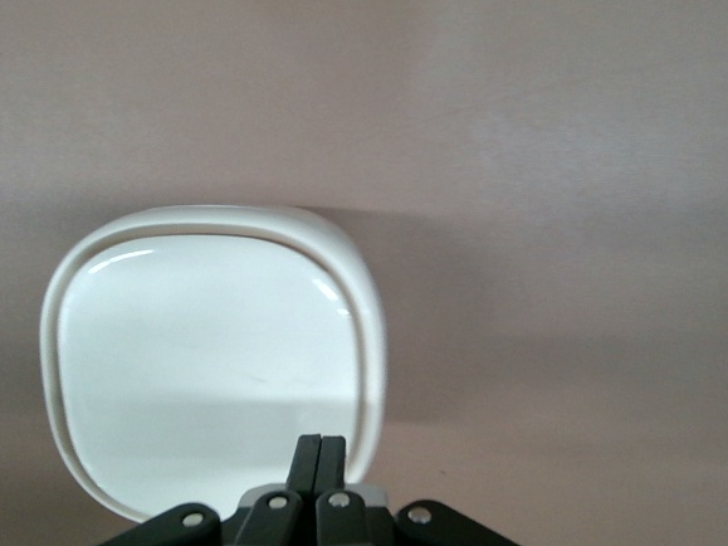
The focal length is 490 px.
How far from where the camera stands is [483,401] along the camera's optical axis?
327 millimetres

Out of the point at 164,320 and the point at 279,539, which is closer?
the point at 279,539

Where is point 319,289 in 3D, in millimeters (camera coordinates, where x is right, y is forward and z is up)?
(-16, 173, -6)

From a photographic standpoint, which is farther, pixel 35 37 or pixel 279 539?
pixel 35 37

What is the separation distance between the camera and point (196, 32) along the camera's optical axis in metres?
0.286

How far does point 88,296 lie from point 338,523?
0.128 meters

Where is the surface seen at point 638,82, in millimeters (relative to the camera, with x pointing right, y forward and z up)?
(164, 292, 114)

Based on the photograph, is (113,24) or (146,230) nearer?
(146,230)

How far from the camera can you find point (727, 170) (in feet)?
0.988

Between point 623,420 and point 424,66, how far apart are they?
0.879 ft

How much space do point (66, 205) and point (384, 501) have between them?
0.287 meters

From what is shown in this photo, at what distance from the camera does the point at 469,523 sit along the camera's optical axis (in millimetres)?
99

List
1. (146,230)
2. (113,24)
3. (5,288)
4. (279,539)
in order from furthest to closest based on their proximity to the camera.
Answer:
(5,288) → (113,24) → (146,230) → (279,539)

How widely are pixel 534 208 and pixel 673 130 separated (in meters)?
0.094

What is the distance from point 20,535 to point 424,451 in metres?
0.301

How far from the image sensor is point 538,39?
28.8cm

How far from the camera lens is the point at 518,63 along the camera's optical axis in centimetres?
29.0

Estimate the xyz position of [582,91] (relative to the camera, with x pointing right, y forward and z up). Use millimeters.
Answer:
(131, 293, 109)

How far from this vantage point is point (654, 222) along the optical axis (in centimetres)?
30.6

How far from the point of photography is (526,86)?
0.959ft

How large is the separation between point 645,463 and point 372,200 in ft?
0.864

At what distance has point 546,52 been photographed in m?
0.289

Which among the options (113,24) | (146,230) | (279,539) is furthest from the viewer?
(113,24)
